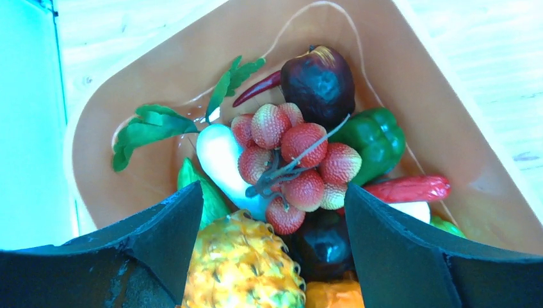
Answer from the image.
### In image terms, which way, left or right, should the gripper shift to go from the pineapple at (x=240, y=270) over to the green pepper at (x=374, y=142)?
Right.

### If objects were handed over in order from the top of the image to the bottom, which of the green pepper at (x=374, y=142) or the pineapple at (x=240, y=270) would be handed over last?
The pineapple.

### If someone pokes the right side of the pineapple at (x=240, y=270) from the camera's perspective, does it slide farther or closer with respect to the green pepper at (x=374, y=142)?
Farther.

